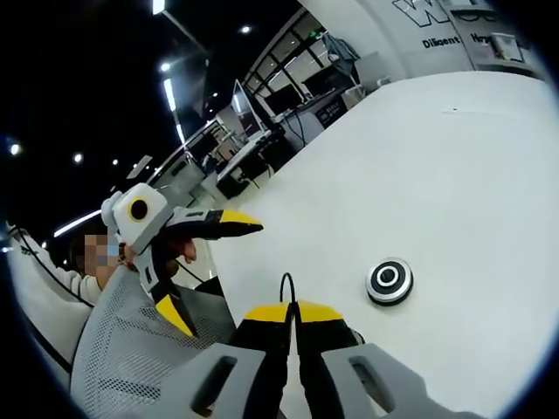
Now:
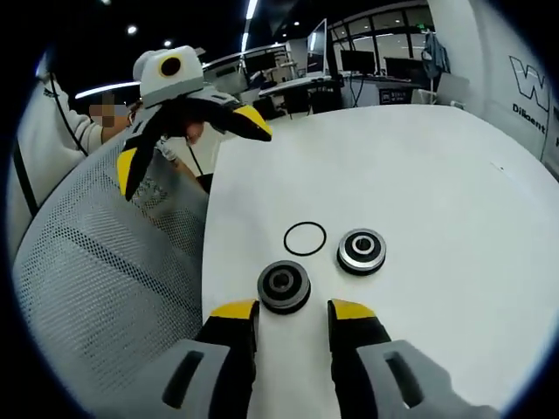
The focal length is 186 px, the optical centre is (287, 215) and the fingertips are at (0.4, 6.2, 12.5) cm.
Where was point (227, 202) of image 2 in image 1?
[244, 294]
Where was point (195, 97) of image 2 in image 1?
[173, 223]
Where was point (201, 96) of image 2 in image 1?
[178, 220]
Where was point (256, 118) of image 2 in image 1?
[242, 217]
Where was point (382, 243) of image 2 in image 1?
[403, 264]
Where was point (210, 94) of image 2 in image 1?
[184, 215]
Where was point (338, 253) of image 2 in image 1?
[369, 294]
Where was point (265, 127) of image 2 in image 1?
[254, 220]
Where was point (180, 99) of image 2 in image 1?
[162, 231]
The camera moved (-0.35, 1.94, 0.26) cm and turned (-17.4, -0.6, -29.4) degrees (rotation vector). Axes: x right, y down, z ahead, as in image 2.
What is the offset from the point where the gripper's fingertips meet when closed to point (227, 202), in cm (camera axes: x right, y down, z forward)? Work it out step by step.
In image 1: (244, 294)
Lens distortion: small
Without the rotation = (244, 294) rotated by (17.4, 0.6, 29.4) degrees = (231, 207)
Shift in y = 207 - 202 = 5 px, too small to triangulate
Estimated depth ≈ 26.9 cm
Right of the camera ≈ -9.0 cm
Down from the camera ≈ -2.0 cm
From the fingertips = (right, down, depth) - fingertips = (-9.0, -2.0, 26.9) - (0.4, 6.2, 12.5) = (-9.4, -8.2, 14.4) cm
Between the fingers? no
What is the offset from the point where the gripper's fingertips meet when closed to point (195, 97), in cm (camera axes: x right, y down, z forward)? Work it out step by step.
In image 1: (173, 223)
Lens distortion: too large to triangulate
Estimated depth ≈ 15.6 cm
Right of the camera ≈ -10.2 cm
Down from the camera ≈ -13.0 cm
From the fingertips = (right, down, depth) - fingertips = (-10.2, -13.0, 15.6) - (0.4, 6.2, 12.5) = (-10.6, -19.2, 3.1) cm
Between the fingers? no
